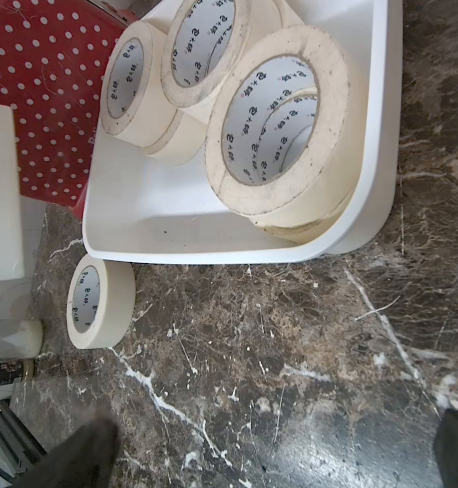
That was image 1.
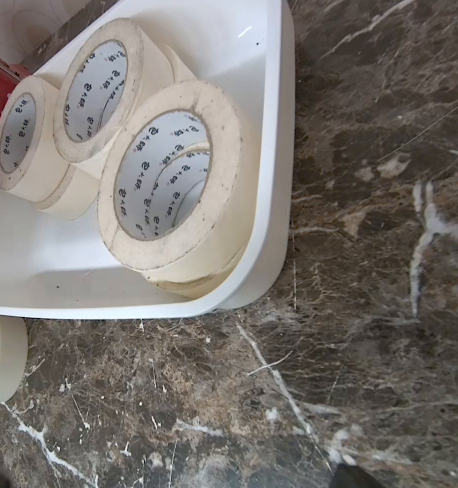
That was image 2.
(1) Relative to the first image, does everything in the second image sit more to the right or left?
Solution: Left
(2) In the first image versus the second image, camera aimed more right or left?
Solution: Left
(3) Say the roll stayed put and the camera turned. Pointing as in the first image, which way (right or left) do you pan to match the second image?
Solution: Right
